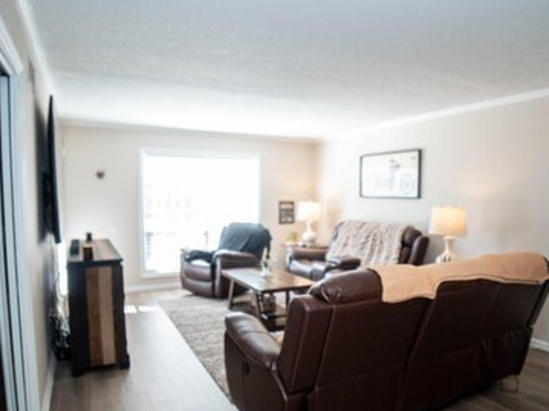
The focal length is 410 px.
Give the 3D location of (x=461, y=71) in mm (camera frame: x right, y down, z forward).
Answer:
(1530, -1085, 3324)

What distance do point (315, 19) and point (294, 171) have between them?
4.96m

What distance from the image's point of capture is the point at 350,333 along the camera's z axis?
6.40 feet

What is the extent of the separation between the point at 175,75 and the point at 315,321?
2.70 meters

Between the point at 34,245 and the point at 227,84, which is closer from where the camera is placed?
the point at 34,245

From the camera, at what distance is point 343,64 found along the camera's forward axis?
328cm

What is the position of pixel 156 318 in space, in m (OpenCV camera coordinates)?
(-1.35, 1.34, 4.85)

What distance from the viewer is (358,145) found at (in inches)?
251

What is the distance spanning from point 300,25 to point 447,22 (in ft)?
2.83

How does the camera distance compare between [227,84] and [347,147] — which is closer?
[227,84]

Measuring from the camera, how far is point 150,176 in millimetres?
6519

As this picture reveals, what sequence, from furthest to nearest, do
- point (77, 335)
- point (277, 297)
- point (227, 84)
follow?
point (277, 297), point (227, 84), point (77, 335)

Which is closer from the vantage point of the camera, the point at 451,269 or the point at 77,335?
the point at 451,269

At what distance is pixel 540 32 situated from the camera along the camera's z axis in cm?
252

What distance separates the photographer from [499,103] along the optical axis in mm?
4171

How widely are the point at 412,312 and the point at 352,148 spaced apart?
15.4 feet

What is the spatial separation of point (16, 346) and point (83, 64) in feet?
7.43

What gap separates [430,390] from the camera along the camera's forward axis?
2.42 m

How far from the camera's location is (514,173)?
3.99m

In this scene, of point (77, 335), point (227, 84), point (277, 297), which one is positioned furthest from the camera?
point (277, 297)

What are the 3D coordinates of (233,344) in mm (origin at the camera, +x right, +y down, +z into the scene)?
(-241, 852, 2476)

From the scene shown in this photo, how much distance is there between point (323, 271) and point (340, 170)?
211 centimetres

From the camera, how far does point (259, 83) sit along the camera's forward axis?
3.86m
